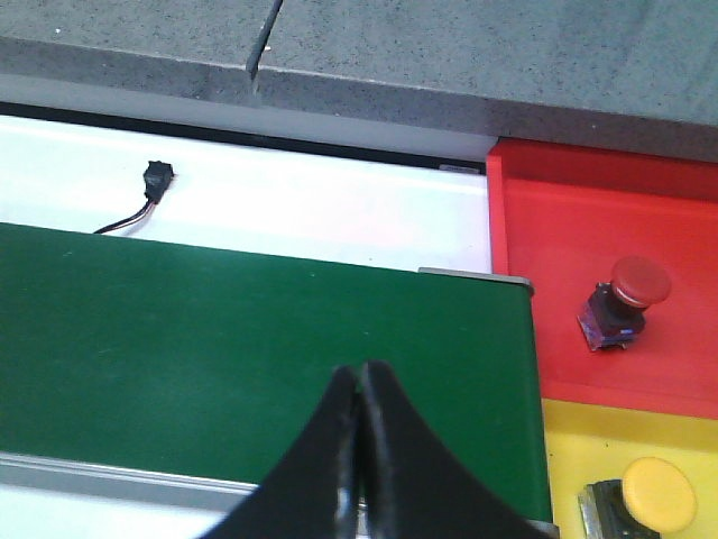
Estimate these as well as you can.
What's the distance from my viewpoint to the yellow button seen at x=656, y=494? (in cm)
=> 28.7
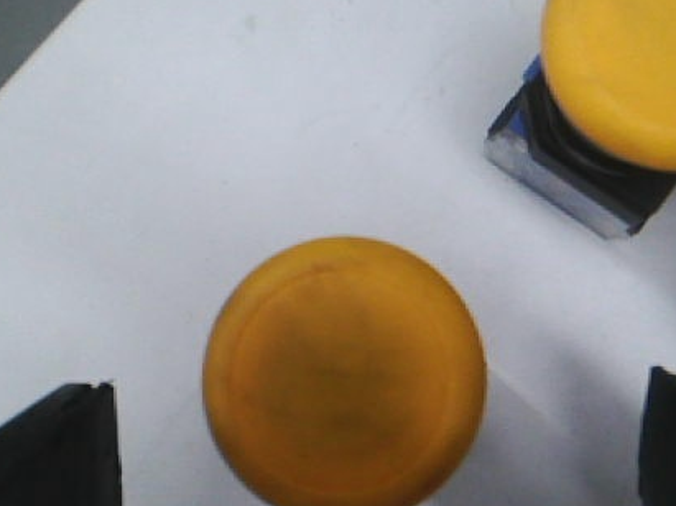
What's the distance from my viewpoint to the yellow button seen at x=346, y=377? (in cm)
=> 10.5
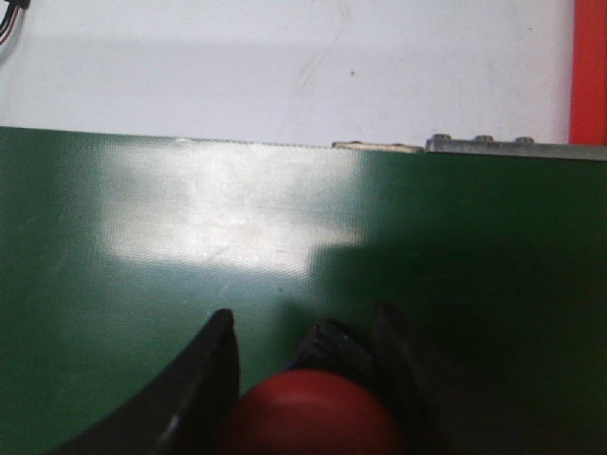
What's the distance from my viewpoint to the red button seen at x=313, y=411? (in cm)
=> 8.8
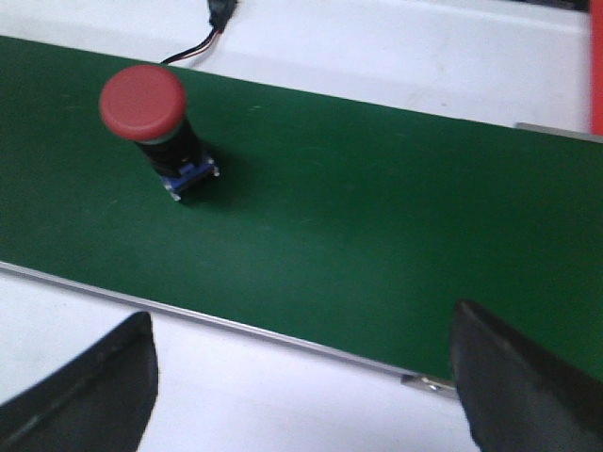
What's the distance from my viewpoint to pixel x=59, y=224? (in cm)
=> 26.6
